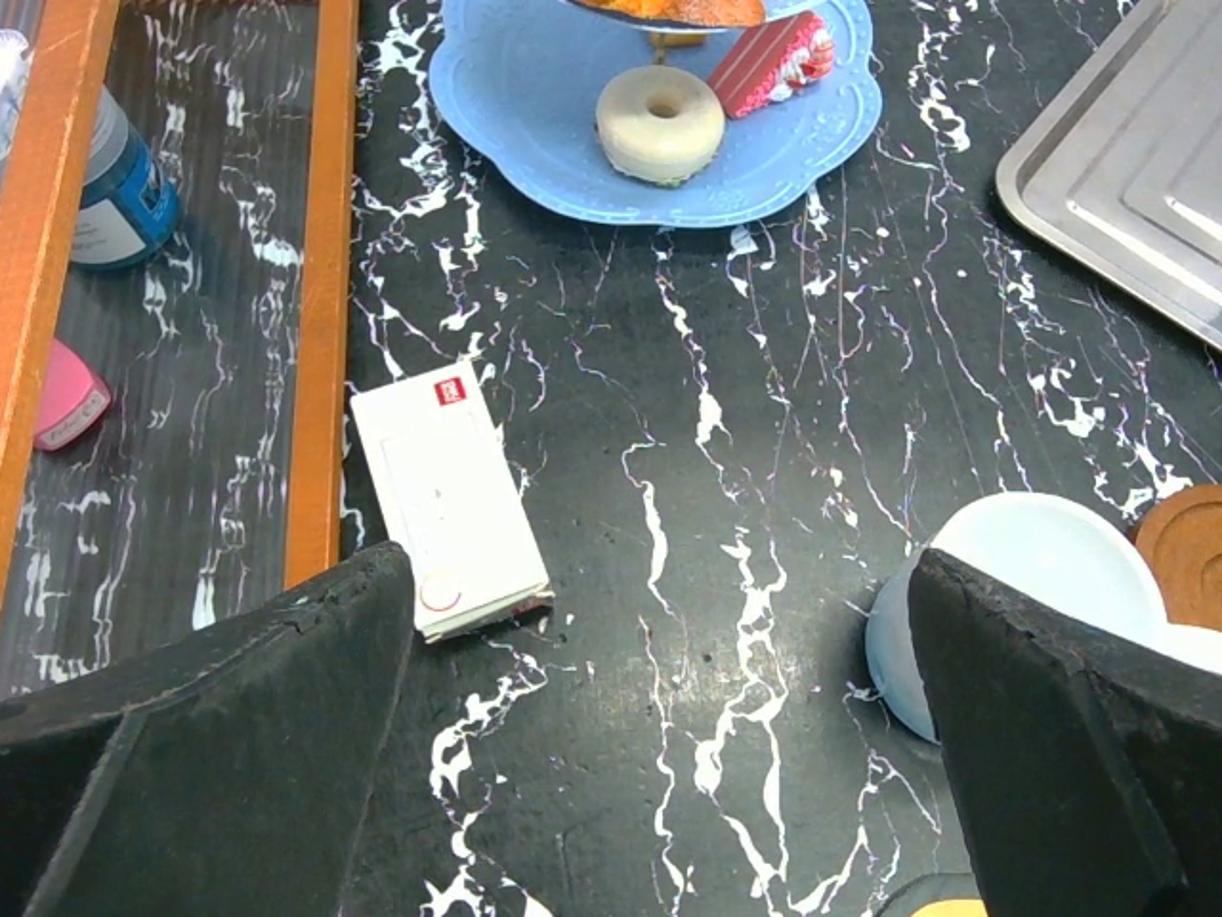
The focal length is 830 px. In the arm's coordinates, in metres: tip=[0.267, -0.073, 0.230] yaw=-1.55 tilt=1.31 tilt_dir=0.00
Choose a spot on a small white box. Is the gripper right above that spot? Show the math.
Small white box: at (436, 463)
Spot straight below the gripper: (625, 724)
Error right in the image ≈ -0.084 m
Error up in the image ≈ 0.101 m
Image right, in the arm's axes = (cos(yaw), sin(yaw)) = (cos(-1.55), sin(-1.55)) = (0.021, -1.000)
Image up, in the arm's axes = (-sin(yaw), cos(yaw)) = (1.000, 0.021)
Move = error right * image right + error up * image up = -0.084 * (0.021, -1.000) + 0.101 * (1.000, 0.021) = (0.099, 0.086) m
Target = tip + move = (0.267, -0.073) + (0.099, 0.086) = (0.366, 0.013) m
Distance to move = sqrt(0.099^2 + 0.086^2) = 0.131 m
Lined up (within 0.02 m)? 0.131 >= 0.02, so no
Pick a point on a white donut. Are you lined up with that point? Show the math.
White donut: at (661, 123)
Spot straight below the gripper: (625, 724)
Error right in the image ≈ 0.009 m
Error up in the image ≈ 0.300 m
Image right, in the arm's axes = (cos(yaw), sin(yaw)) = (cos(-1.55), sin(-1.55)) = (0.021, -1.000)
Image up, in the arm's axes = (-sin(yaw), cos(yaw)) = (1.000, 0.021)
Move = error right * image right + error up * image up = 0.009 * (0.021, -1.000) + 0.300 * (1.000, 0.021) = (0.300, -0.003) m
Target = tip + move = (0.267, -0.073) + (0.300, -0.003) = (0.567, -0.076) m
Distance to move = sqrt(0.300^2 + (-0.003)^2) = 0.300 m
Lined up (within 0.02 m)? 0.300 >= 0.02, so no
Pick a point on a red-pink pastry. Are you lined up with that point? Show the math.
Red-pink pastry: at (779, 58)
Spot straight below the gripper: (625, 724)
Error right in the image ≈ 0.075 m
Error up in the image ≈ 0.357 m
Image right, in the arm's axes = (cos(yaw), sin(yaw)) = (cos(-1.55), sin(-1.55)) = (0.021, -1.000)
Image up, in the arm's axes = (-sin(yaw), cos(yaw)) = (1.000, 0.021)
Move = error right * image right + error up * image up = 0.075 * (0.021, -1.000) + 0.357 * (1.000, 0.021) = (0.359, -0.068) m
Target = tip + move = (0.267, -0.073) + (0.359, -0.068) = (0.626, -0.141) m
Distance to move = sqrt(0.359^2 + (-0.068)^2) = 0.365 m
Lined up (within 0.02 m)? 0.365 >= 0.02, so no
